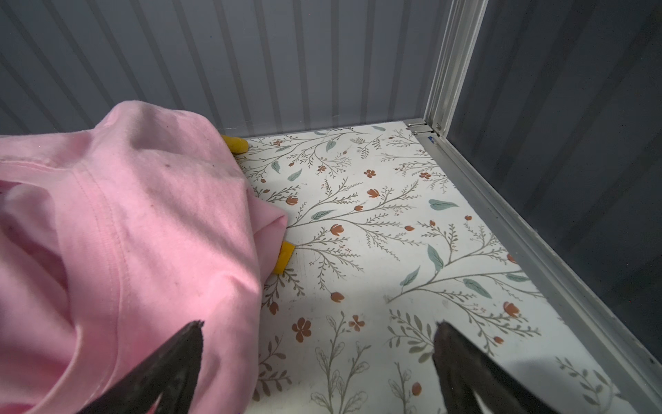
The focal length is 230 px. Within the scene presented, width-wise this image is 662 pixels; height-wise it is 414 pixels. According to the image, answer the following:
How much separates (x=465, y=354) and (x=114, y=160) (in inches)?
7.46

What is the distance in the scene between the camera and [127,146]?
142 mm

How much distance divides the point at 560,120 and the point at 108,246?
404 millimetres

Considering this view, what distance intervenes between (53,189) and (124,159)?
0.124ft

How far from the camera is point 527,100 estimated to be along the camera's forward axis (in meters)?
0.287

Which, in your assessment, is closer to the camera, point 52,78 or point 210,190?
point 210,190

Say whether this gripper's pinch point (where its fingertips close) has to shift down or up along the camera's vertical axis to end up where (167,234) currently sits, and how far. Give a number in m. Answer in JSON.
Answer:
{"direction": "up", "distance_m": 0.035}

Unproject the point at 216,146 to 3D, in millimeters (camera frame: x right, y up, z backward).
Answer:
(-110, 55, -242)

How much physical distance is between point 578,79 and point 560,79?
1.9 centimetres

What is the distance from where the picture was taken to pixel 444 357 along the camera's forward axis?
0.288 feet

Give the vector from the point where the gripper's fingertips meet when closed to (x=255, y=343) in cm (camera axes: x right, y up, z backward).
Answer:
(-3.5, -2.1, -3.2)

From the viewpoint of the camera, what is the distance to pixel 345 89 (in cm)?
42.4

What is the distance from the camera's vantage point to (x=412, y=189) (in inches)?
11.79

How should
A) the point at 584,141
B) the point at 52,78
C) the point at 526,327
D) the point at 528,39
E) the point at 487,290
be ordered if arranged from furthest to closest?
1. the point at 52,78
2. the point at 528,39
3. the point at 584,141
4. the point at 487,290
5. the point at 526,327

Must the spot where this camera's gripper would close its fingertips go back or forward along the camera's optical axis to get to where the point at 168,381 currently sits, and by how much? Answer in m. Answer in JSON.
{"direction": "back", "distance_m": 0.022}

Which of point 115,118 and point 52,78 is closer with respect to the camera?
point 115,118

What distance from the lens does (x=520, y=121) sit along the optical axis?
299 millimetres

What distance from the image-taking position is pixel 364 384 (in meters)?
0.164

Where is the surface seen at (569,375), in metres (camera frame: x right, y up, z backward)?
(0.171, -0.111, -0.160)

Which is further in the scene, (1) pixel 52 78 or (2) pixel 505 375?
(1) pixel 52 78

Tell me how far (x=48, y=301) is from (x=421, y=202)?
301 millimetres

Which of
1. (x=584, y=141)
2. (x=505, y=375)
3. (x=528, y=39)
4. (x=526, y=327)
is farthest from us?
(x=528, y=39)

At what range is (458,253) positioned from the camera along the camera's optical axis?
0.757 ft

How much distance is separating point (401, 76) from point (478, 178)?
213 mm

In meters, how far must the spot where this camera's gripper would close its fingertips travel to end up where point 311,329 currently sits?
0.108

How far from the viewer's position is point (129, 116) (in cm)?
18.1

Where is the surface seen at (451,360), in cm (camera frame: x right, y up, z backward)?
(4.7, -5.3, -8.4)
